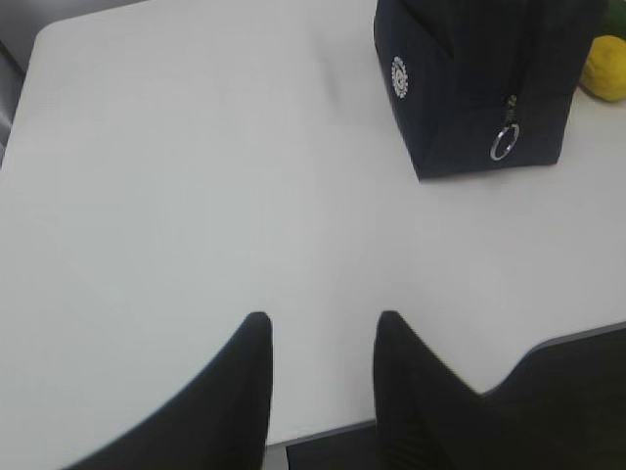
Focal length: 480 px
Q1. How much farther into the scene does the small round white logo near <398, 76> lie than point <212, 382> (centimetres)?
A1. About 24.5 centimeters

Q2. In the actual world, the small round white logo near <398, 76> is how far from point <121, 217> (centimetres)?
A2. About 23.9 centimeters

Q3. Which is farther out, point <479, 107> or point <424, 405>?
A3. Point <479, 107>

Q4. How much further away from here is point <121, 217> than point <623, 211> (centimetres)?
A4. About 7.8 centimeters

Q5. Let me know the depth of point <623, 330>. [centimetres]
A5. About 26.6 centimeters

